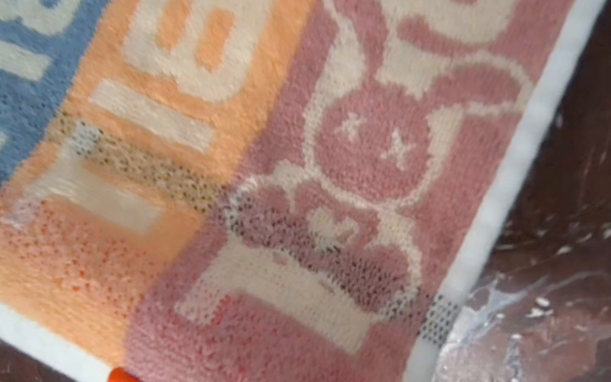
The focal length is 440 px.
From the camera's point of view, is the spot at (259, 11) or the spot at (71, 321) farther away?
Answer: spot at (259, 11)
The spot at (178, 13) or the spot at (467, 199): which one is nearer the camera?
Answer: spot at (467, 199)
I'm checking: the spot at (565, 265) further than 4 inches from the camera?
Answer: Yes
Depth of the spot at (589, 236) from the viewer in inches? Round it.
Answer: 5
